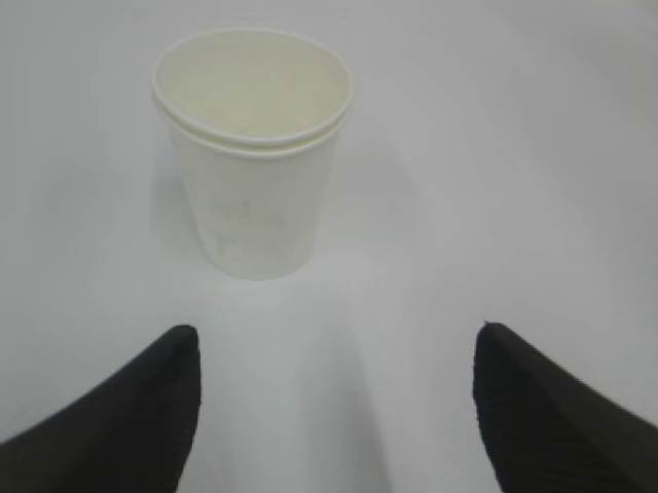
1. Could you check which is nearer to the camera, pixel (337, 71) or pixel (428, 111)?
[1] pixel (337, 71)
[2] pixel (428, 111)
[1] pixel (337, 71)
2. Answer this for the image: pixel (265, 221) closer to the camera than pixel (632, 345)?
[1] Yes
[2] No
[1] Yes
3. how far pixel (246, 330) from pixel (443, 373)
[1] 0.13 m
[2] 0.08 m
[2] 0.08 m
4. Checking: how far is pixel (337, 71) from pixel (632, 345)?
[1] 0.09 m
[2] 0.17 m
[2] 0.17 m
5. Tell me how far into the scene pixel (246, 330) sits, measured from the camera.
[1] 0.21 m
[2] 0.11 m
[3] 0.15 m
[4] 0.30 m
[1] 0.21 m
